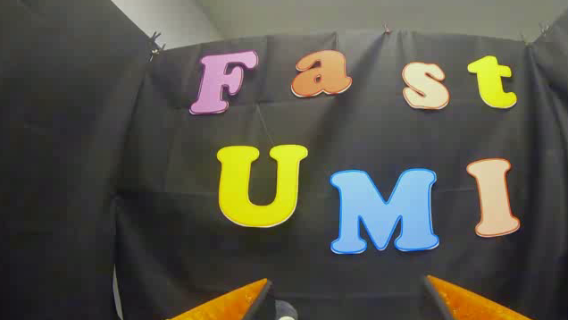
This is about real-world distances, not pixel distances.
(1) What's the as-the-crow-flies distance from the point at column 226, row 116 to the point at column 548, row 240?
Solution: I get 1280 mm.
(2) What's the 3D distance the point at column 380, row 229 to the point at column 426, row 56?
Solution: About 799 mm, straight-line.
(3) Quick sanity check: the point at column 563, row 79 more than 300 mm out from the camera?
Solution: Yes
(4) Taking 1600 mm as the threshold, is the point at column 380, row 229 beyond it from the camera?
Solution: No
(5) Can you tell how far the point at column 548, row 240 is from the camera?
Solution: 614 mm, roughly.
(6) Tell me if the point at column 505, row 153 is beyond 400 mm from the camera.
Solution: Yes
